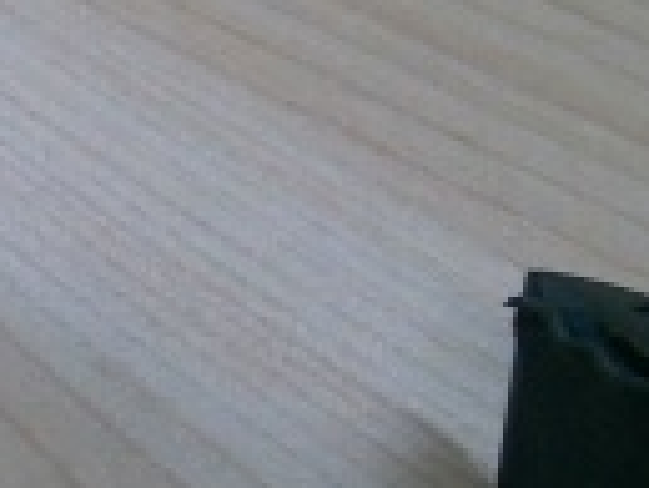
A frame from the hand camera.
1. dist the point at x=435, y=274 to the point at x=389, y=445? [mm] No need to be exact.
approx. 21 mm
2. how far away is the point at x=550, y=72 from the camera in this shot
[mm] No need to be exact.
approx. 146 mm
3. Of the point at x=233, y=284 and the point at x=334, y=47, which one is farther from the camera?
the point at x=334, y=47
4. Taking 60 mm as the threshold, is the point at x=490, y=72 beyond it from the camera?
yes
